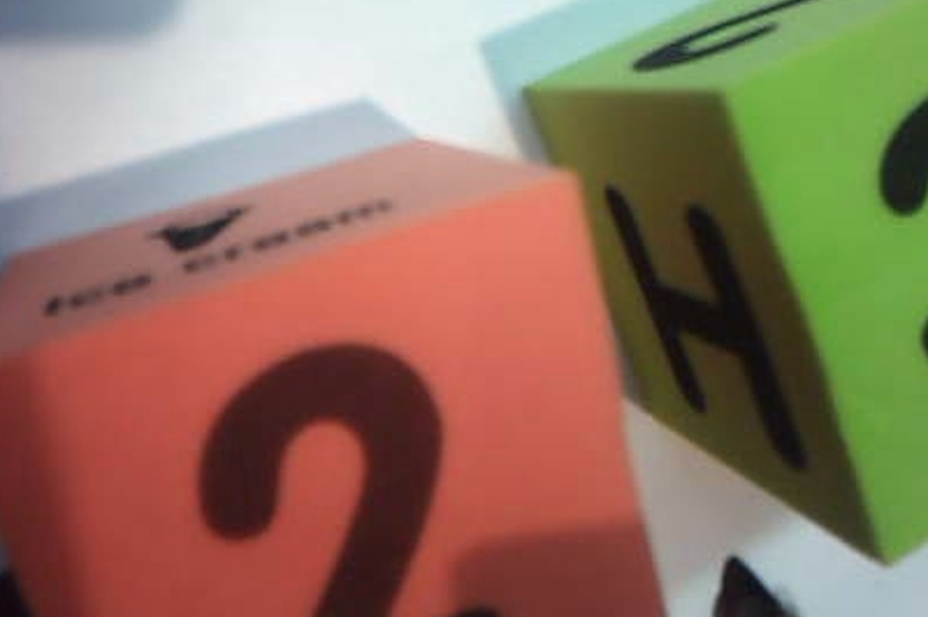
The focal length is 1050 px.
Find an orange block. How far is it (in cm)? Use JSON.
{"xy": [316, 476], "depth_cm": 8.0}
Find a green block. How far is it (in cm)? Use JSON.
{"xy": [885, 267], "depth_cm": 9.7}
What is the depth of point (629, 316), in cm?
13.6
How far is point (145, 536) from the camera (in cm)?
7.7
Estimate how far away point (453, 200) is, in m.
0.086
